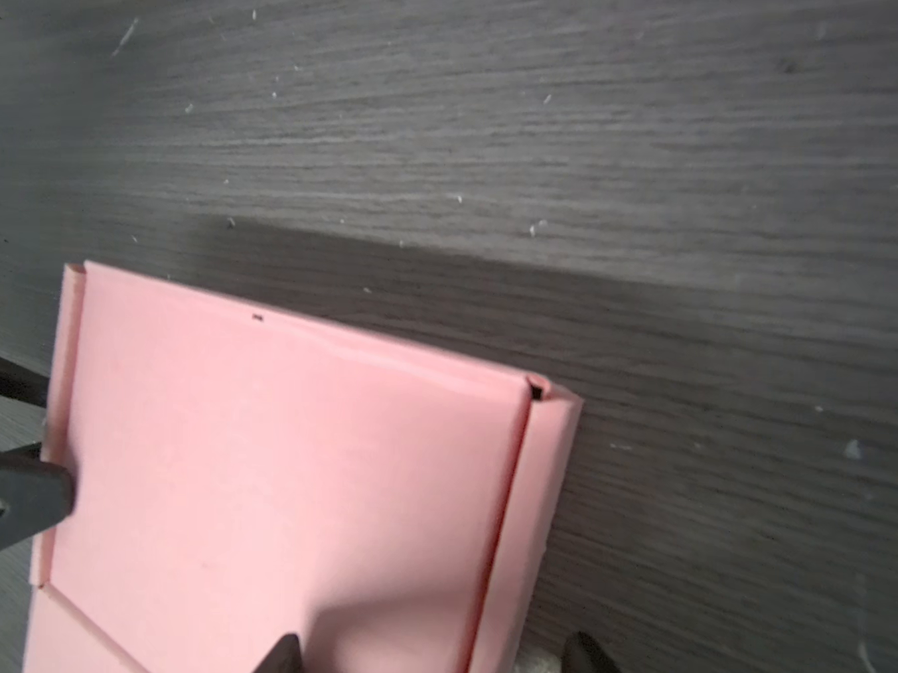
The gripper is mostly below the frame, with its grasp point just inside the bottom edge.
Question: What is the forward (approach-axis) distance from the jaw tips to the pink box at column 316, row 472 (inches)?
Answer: 0.7 inches

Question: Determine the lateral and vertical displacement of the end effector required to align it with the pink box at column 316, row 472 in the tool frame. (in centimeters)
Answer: 2.5 centimeters to the left, 3.1 centimeters up

